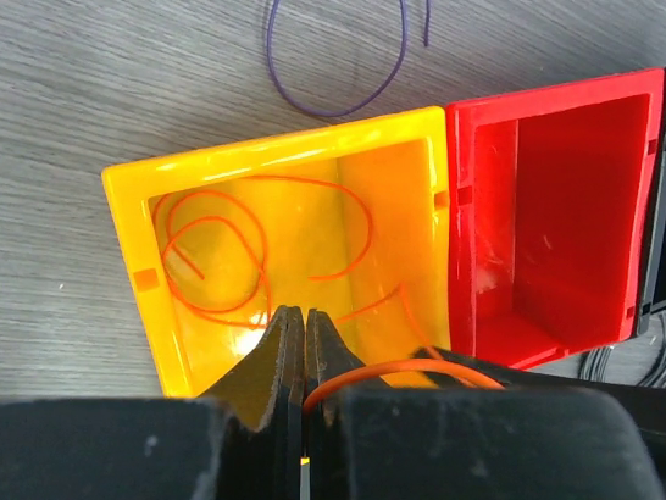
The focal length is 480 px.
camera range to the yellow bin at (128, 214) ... 13.7 cm
